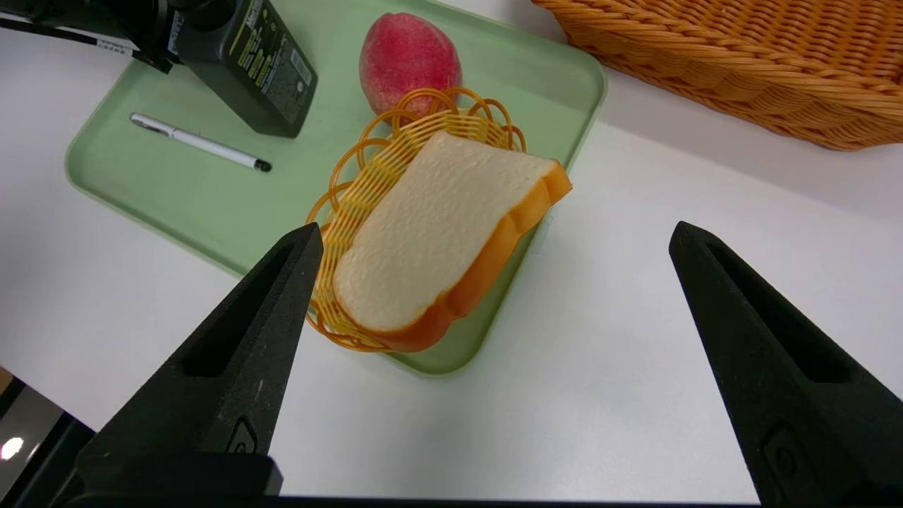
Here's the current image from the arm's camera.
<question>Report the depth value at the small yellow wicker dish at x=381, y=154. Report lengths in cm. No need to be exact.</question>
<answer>around 30 centimeters</answer>
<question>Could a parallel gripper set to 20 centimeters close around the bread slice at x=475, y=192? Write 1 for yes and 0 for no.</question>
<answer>1</answer>
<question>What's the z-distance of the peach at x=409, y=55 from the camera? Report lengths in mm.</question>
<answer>around 293 millimeters</answer>
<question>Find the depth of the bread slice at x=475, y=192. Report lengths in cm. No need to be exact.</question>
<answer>around 26 centimeters</answer>
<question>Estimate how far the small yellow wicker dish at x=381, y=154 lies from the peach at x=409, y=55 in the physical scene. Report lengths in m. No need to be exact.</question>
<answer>around 0.07 meters</answer>
